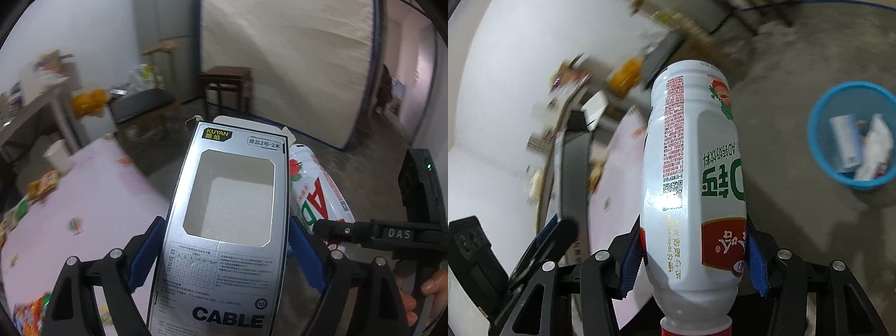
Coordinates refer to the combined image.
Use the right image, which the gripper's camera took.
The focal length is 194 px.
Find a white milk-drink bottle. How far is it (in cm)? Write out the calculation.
Pixel: (692, 177)
Opposite edges: (640, 210), (745, 210)
Span in the image = 745 − 640 = 105 px
Real span ≈ 5.2 cm
Depth = focal length × real span / span in the image = 194 × 5.2 / 105 = 9.6 cm
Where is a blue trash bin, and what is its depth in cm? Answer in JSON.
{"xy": [818, 149], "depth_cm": 33.6}
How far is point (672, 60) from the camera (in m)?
0.720
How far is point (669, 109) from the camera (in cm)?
10.2
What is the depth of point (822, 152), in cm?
33.8
